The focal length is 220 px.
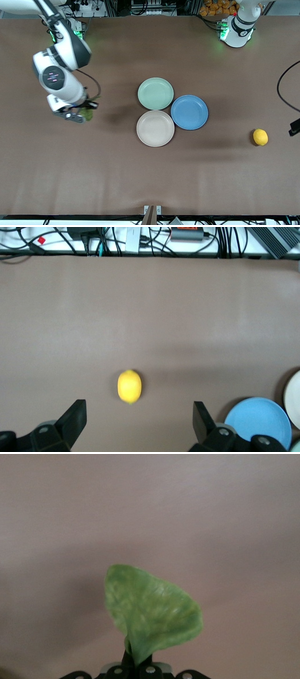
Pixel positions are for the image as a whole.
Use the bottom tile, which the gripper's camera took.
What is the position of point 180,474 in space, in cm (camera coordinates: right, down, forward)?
(4.0, -12.2, 29.5)

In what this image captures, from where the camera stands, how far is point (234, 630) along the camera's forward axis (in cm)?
35.3

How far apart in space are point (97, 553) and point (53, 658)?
0.19 m

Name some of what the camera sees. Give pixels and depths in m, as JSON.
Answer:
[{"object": "leaf", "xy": [152, 614], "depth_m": 0.135}]

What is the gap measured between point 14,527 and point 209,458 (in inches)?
10.82

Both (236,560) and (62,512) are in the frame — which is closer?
(62,512)

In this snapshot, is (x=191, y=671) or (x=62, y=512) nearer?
(x=191, y=671)

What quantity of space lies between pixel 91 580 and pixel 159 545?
0.11m

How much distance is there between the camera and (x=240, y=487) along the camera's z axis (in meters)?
0.30

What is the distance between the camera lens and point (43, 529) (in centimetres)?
30.1

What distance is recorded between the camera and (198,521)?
31.0cm

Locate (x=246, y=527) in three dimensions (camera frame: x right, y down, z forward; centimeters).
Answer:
(13.9, -5.7, 31.6)

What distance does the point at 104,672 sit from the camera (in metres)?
0.13

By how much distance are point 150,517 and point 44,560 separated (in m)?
0.16

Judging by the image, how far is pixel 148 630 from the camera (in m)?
0.13

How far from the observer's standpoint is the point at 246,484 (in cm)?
30.3

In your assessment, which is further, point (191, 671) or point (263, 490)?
point (263, 490)

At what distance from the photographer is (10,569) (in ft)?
1.02
